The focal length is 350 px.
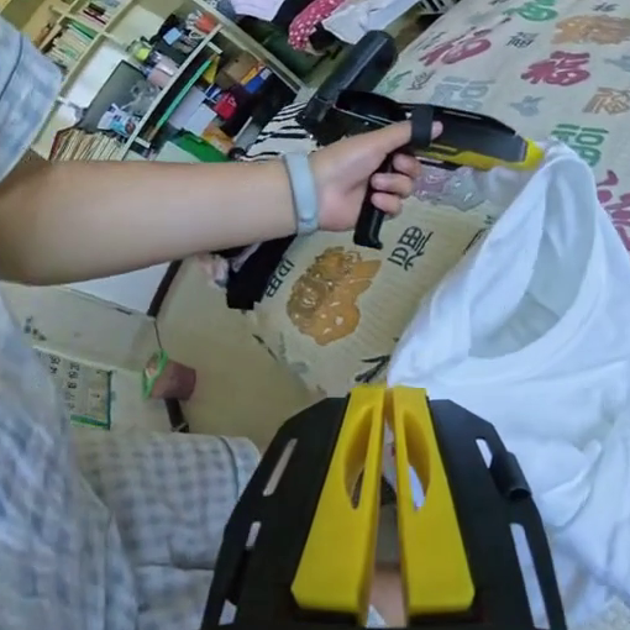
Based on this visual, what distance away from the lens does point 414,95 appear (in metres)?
0.614

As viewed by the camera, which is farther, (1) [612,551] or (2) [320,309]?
(2) [320,309]

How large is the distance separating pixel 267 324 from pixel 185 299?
2.007 m

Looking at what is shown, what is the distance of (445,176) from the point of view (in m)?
0.460

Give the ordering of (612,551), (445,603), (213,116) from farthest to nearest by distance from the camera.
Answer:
(213,116) → (612,551) → (445,603)

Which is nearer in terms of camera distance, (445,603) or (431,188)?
(445,603)

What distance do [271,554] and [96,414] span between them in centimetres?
178.8

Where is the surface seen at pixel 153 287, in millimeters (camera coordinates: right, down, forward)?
(-1325, -270, 2786)

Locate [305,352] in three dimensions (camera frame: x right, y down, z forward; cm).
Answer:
(-1.4, 5.5, 52.2)

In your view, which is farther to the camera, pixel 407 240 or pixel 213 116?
pixel 213 116

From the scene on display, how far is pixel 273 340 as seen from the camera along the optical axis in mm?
619

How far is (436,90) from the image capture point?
22.52 inches

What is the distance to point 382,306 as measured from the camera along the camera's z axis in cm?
44.7

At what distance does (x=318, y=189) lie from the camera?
0.284 m

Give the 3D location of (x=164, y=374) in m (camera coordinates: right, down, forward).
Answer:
(-0.783, 0.274, 1.725)

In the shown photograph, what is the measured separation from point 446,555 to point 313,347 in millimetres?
458

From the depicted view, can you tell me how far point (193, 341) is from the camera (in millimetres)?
2090

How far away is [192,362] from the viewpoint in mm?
1997

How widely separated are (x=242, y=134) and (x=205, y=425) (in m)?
1.946

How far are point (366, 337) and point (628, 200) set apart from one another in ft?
1.145

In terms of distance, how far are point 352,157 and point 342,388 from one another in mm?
276

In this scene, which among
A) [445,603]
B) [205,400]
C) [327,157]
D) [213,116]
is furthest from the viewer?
[213,116]

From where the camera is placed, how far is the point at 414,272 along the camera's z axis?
1.410ft
